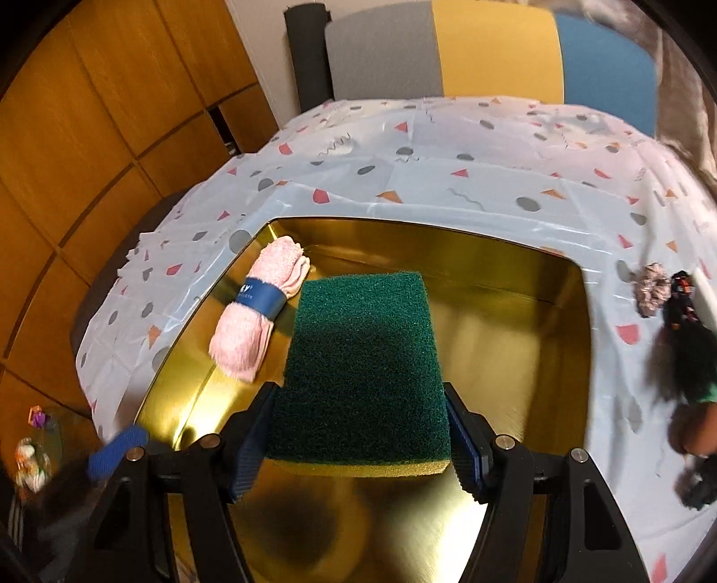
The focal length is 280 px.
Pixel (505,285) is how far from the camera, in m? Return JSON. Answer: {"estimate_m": 0.195}
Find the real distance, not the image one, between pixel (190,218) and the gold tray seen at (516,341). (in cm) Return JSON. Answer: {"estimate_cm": 53.0}
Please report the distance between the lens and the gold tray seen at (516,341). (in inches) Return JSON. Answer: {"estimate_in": 7.0}
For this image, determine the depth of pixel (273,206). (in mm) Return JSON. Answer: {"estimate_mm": 331}
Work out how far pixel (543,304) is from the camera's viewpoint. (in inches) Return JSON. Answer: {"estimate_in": 7.3}
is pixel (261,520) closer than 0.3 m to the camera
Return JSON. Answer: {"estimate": true}
